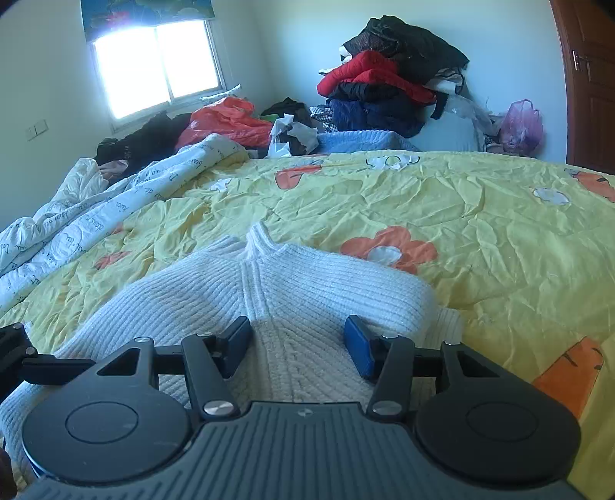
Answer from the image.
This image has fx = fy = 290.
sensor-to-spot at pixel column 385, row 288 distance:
14.7 centimeters.
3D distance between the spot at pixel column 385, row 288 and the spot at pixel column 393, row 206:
22.0 centimeters.
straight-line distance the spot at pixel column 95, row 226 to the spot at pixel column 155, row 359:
58.5 centimeters.
